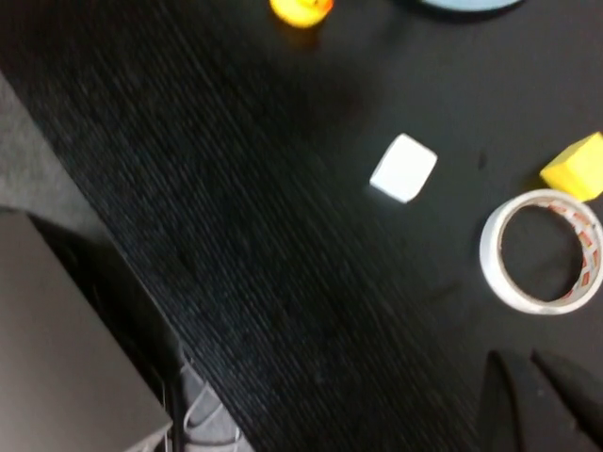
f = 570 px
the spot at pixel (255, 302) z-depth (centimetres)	43
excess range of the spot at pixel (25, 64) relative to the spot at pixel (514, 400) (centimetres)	34
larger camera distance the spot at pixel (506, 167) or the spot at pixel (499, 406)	spot at pixel (506, 167)
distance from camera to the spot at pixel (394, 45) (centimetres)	47
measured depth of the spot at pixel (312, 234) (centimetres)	44
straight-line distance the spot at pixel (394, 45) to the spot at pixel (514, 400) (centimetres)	43
